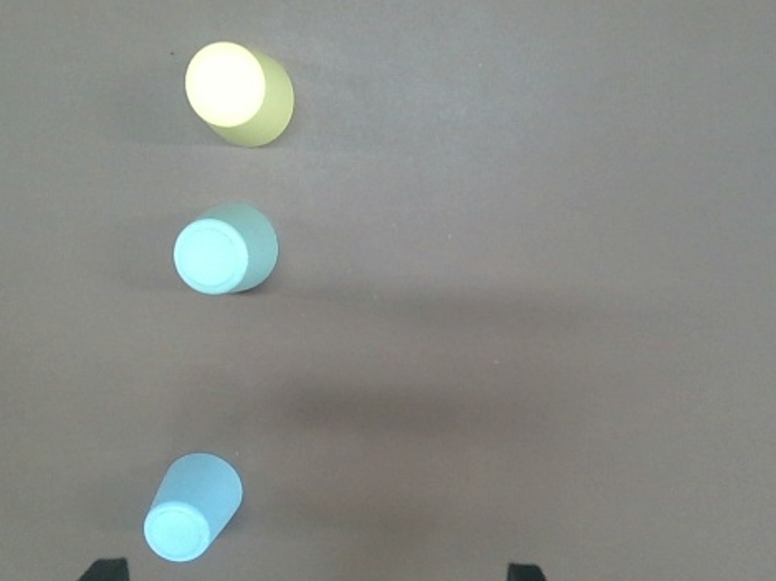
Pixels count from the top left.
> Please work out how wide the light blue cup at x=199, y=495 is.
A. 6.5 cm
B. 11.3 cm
A
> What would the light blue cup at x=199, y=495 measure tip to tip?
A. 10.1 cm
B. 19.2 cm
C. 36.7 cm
A
